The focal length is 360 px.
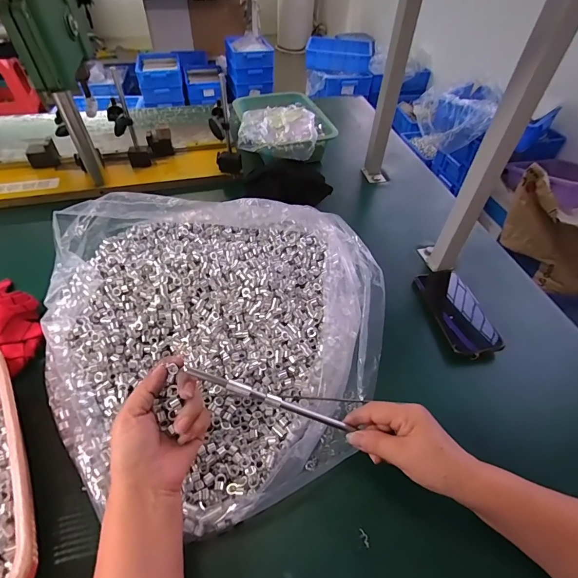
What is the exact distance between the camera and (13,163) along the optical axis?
0.76m

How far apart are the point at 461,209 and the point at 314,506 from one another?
439 mm

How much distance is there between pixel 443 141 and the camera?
4.570 ft

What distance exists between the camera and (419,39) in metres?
2.08

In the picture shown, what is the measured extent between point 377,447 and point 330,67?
2.09m

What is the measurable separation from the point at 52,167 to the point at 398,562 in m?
0.91

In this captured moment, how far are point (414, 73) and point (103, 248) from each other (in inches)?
80.94

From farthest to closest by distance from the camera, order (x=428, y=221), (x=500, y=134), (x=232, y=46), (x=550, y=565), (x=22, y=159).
(x=232, y=46) → (x=22, y=159) → (x=428, y=221) → (x=500, y=134) → (x=550, y=565)

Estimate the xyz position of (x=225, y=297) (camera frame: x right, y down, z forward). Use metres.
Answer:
(-0.091, 0.012, 0.513)

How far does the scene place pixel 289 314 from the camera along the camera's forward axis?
492 mm

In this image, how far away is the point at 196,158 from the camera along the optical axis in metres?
0.80

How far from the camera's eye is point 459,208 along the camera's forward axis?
52.7 cm

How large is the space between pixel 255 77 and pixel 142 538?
255.5cm

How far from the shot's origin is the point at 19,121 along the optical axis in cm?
92.4

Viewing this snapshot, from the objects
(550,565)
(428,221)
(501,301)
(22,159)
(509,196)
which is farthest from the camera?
(509,196)

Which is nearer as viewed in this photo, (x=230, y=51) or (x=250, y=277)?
(x=250, y=277)

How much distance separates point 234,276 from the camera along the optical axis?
0.52 meters

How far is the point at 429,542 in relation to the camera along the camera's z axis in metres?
0.36

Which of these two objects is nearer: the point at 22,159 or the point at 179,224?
the point at 179,224

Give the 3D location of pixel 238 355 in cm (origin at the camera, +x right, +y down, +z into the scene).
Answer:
(-6.8, 8.9, 48.0)

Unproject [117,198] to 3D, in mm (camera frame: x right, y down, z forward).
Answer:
(-231, -122, 481)

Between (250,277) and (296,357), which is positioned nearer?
(296,357)

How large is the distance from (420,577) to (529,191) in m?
1.30
